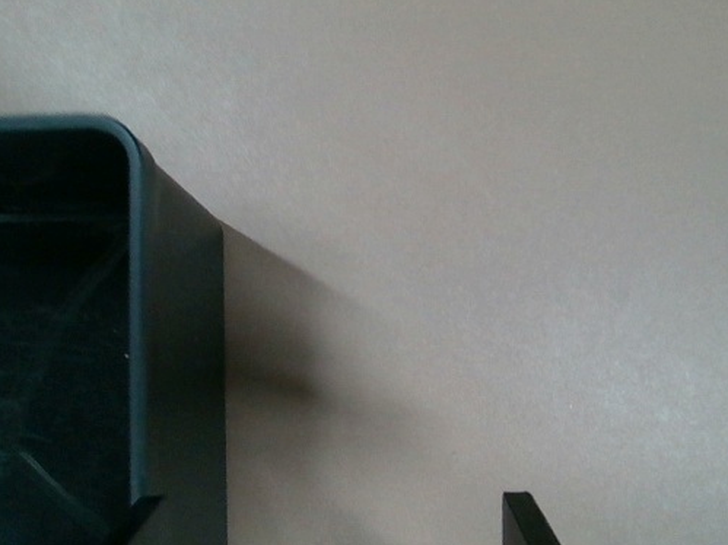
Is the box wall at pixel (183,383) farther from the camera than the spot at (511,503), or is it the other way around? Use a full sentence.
In terms of distance to the camera, between the box wall at pixel (183,383) and the spot at (511,503) the larger belongs to the box wall at pixel (183,383).
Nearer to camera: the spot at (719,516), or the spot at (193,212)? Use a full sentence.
Of the spot at (719,516) and the spot at (193,212), the lower depth value goes to the spot at (193,212).
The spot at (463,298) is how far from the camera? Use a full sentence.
Relative to the camera, the spot at (463,298) sits at a depth of 24.0 cm.
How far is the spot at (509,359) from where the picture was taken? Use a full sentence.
The depth at the spot at (509,359) is 23.8 cm.
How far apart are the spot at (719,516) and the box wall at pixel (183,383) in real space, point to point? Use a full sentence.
Measured point to point, the spot at (719,516) and the box wall at pixel (183,383) are 22.4 cm apart.
